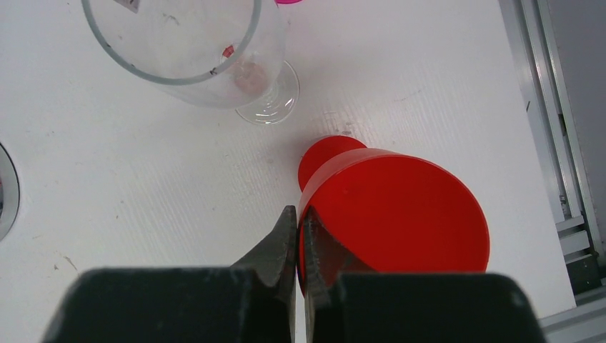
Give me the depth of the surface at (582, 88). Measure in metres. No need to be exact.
0.31
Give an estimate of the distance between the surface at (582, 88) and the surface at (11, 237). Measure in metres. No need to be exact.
0.60
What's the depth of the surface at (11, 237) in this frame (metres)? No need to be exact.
0.32
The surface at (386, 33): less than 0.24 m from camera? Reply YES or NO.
NO
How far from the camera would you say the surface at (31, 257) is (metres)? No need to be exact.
0.32
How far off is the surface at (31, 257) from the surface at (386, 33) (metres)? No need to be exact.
0.43
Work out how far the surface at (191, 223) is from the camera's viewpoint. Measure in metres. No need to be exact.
0.32
